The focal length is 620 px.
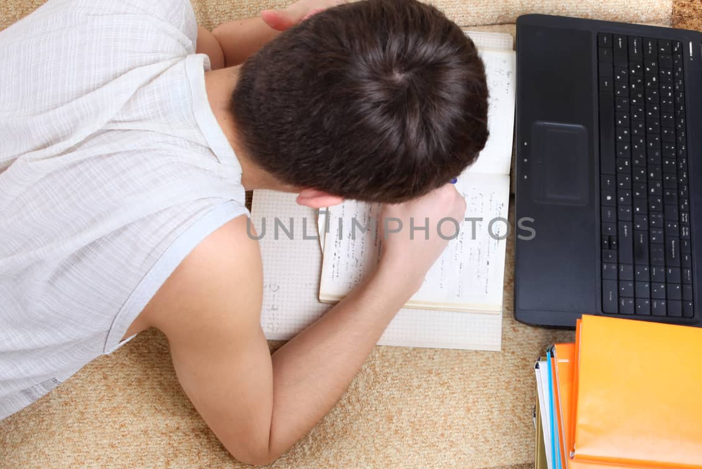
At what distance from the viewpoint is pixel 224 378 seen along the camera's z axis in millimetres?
679

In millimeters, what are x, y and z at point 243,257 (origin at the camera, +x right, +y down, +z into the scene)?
(-104, 22, 618)

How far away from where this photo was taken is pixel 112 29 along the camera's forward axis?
2.15 feet

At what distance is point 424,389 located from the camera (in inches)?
30.6

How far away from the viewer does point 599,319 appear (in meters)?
0.70

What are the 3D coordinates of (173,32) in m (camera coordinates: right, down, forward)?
(-0.20, -0.22, 0.70)

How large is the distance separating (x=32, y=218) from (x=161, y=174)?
12 centimetres

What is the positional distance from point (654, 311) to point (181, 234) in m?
0.57

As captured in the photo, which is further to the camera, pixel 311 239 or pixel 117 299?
pixel 311 239

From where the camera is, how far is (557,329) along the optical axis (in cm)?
78

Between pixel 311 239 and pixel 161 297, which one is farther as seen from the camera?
pixel 311 239

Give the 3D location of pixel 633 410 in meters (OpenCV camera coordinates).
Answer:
(0.32, 0.20, 0.68)

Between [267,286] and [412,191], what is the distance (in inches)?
12.1

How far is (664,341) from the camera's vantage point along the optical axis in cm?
69

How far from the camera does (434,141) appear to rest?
54 centimetres

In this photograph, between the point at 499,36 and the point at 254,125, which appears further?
the point at 499,36

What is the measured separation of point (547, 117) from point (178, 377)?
572 millimetres

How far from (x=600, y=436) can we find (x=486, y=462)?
145mm

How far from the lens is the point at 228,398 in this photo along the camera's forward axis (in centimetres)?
69

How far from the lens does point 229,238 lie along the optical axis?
24.0 inches

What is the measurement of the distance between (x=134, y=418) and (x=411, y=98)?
1.75ft
